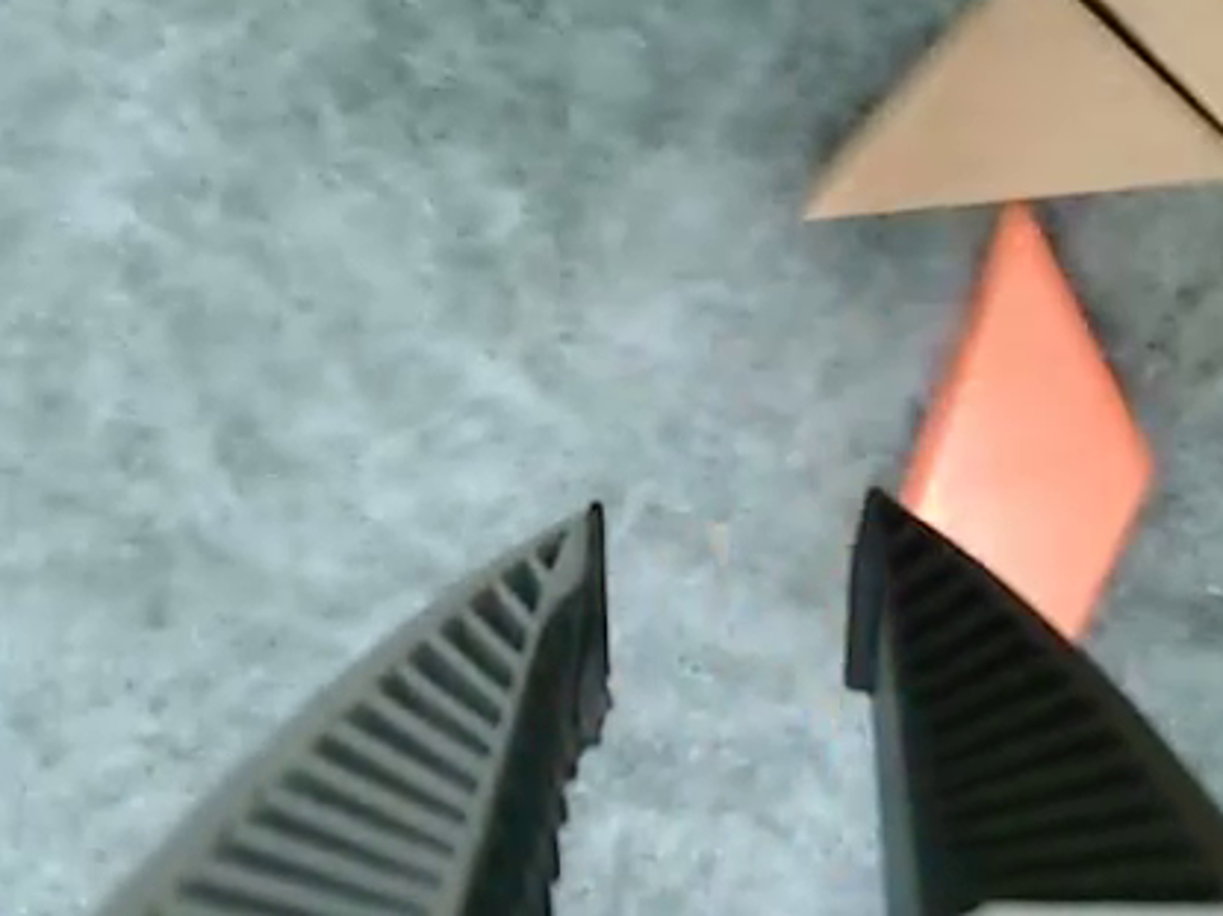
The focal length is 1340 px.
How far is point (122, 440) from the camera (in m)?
0.148
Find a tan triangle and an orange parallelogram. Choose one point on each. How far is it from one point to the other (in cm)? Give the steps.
Tan triangle: pixel (1029, 116), depth ≈ 13.0 cm
Orange parallelogram: pixel (1029, 425), depth ≈ 14.3 cm
Gap across the image ≈ 3.1 cm
Depth gap = 14.3 - 13.0 = 1.3 cm
Distance = sqrt(gap across the image^2 + depth gap^2) = sqrt(3.1^2 + 1.3^2) = 3.4 cm
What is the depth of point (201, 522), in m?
0.151
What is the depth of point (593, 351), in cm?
14.2
